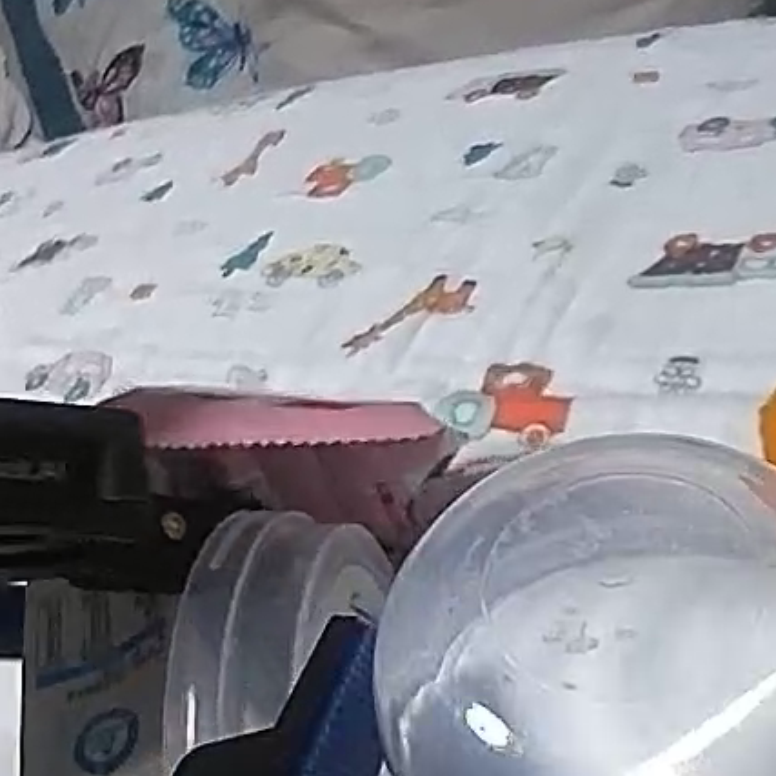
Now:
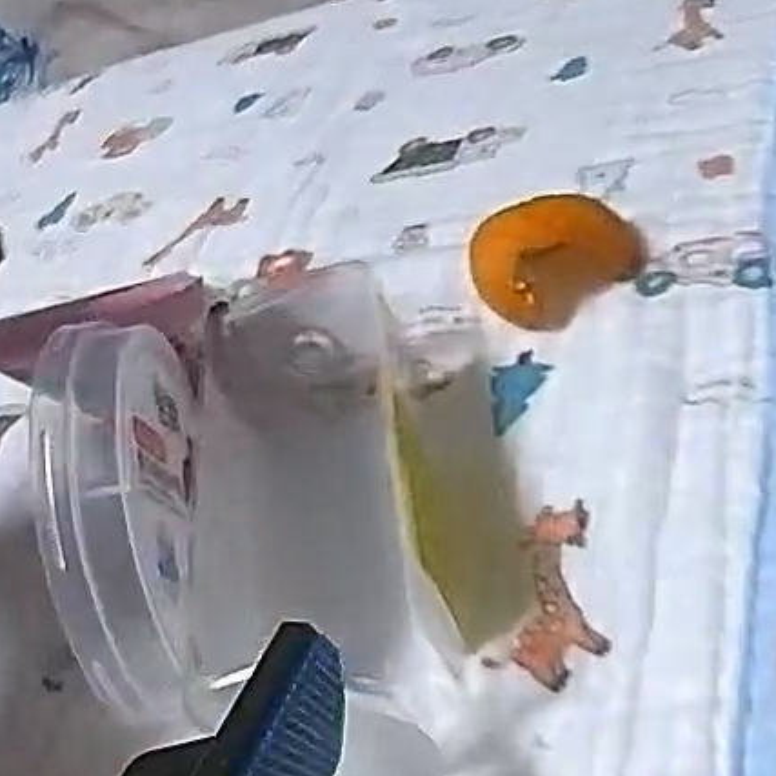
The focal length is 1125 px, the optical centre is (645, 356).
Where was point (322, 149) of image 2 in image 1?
[570, 232]
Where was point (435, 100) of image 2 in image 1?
[708, 187]
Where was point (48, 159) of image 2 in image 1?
[243, 185]
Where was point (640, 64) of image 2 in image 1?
out of view
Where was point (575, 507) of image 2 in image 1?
out of view
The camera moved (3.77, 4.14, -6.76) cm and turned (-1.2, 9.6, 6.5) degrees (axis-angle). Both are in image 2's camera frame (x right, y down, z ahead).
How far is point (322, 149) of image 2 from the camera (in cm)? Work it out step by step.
Same point in image 1: (570, 232)
Lens distortion: too large to triangulate
Depth: about 45.5 cm
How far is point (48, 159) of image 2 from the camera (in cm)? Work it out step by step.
Same point in image 1: (243, 185)
Lens distortion: too large to triangulate
Depth: about 54.4 cm
